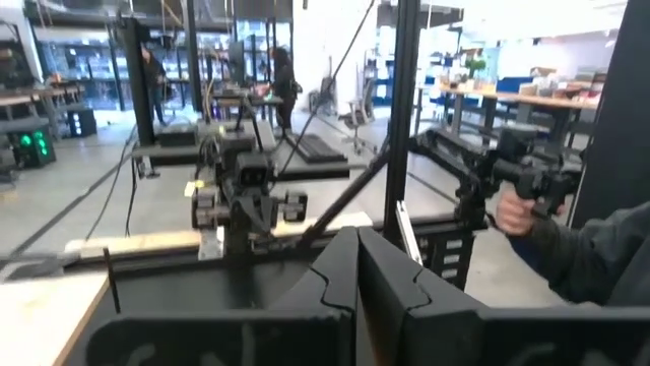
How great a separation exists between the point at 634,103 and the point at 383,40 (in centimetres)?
368.1

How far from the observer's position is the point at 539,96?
3.579m

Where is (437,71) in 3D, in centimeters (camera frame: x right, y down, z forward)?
(173.2, -181.4, 517.8)

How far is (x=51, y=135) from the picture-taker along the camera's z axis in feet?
16.834

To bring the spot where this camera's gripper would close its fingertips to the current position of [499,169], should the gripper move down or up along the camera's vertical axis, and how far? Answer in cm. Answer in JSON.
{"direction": "up", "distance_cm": 6.0}

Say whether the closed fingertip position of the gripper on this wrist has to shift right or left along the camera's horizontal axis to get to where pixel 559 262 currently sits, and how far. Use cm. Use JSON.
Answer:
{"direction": "right", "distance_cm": 51.9}

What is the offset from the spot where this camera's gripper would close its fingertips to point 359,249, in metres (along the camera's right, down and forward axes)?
(-0.002, -0.002, -0.023)

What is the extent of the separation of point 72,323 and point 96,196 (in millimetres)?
4031

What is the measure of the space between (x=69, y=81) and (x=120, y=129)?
0.964 metres

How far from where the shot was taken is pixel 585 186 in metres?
2.282

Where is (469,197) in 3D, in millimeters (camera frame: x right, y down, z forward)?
(375, 30, 866)

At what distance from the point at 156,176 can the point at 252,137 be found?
31.02 inches

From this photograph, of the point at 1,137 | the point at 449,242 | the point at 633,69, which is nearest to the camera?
the point at 449,242

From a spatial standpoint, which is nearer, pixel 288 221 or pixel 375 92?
pixel 288 221

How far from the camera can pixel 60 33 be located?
482.9 centimetres

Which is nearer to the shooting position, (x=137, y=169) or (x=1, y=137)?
(x=137, y=169)

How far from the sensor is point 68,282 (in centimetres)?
40.2

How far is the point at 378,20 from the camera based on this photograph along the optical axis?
493.4 centimetres

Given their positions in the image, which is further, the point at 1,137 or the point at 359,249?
the point at 1,137

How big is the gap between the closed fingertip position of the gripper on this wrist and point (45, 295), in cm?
44.4

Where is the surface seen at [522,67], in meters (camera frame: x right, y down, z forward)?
(2.698, -1.645, 4.510)

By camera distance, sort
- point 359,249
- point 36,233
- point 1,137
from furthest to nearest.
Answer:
point 1,137 > point 36,233 > point 359,249

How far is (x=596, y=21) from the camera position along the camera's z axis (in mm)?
3791

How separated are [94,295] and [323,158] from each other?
3.097ft

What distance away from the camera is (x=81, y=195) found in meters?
3.625

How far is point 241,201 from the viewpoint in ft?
1.658

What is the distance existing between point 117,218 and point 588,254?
355.0cm
